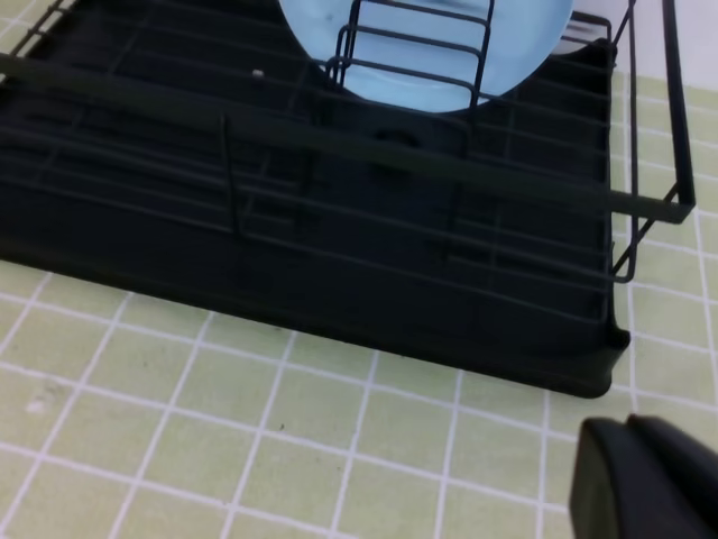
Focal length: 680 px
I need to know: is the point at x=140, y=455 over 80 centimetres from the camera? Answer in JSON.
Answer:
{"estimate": false}
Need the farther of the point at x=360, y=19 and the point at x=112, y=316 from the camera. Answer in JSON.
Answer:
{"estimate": "point at x=360, y=19"}
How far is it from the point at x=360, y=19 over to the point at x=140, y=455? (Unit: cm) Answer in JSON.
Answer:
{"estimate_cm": 33.2}
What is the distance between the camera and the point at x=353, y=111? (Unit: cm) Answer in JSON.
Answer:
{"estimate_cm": 50.7}
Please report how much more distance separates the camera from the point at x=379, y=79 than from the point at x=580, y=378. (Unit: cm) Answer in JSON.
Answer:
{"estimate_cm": 11.2}
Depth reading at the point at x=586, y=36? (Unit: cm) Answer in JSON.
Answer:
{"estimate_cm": 57.1}
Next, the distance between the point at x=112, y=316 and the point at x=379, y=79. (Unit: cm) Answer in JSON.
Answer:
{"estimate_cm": 25.7}
